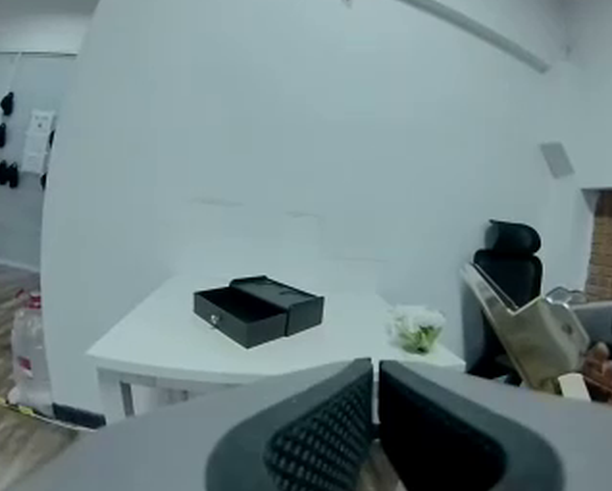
Query: Give me the depth of the box near (x=256, y=309). Report lengths in millimetres.
Result: It's roughly 801 millimeters from the lens.
Query: Give me the depth of the surface at (x=181, y=168). Report lengths in millimetres.
Result: It's roughly 1056 millimeters from the lens.
Query: Give me the depth of the surface at (x=318, y=287). Report lengths in millimetres.
Result: It's roughly 1178 millimeters from the lens.
Query: Give me the depth of the surface at (x=299, y=335). Report lengths in millimetres.
Result: It's roughly 748 millimeters from the lens.
Query: Give me the depth of the surface at (x=397, y=137). Report lengths in millimetres.
Result: It's roughly 1133 millimeters from the lens.
Query: Give me the depth of the surface at (x=233, y=216). Report lengths in millimetres.
Result: It's roughly 1102 millimeters from the lens.
Query: Give me the depth of the surface at (x=324, y=389). Report lengths in millimetres.
Result: The camera is 87 millimeters from the surface at (x=324, y=389).
Query: What's the range from the camera to the surface at (x=405, y=81)? Report lengths in millimetres.
Result: It's about 1102 millimeters away.
